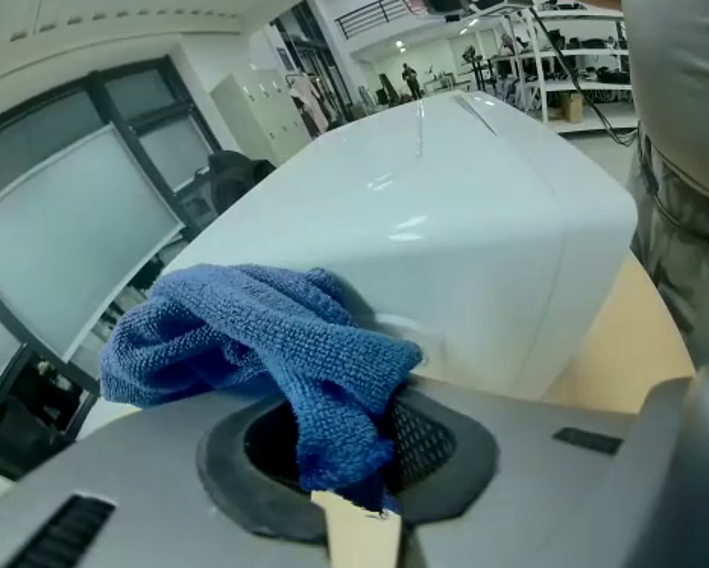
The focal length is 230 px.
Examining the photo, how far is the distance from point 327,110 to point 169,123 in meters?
2.649

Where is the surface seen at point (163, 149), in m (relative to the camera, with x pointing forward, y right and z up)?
(1.702, -1.997, 1.362)

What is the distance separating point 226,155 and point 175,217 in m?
1.598

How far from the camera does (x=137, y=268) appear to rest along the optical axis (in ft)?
5.333

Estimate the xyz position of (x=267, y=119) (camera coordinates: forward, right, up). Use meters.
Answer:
(2.086, -0.965, 1.838)

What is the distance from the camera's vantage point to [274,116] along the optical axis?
2162mm

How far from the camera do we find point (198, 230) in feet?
6.987

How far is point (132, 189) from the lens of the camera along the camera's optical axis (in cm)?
150.7

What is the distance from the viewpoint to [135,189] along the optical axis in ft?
5.028

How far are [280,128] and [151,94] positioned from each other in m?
1.587

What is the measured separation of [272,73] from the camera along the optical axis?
203.8 cm

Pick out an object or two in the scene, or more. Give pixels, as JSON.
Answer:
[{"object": "cloth", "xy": [261, 336]}]

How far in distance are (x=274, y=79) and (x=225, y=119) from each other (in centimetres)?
81.5

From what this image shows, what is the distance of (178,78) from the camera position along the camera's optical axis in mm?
1595

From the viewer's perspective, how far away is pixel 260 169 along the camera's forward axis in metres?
1.141
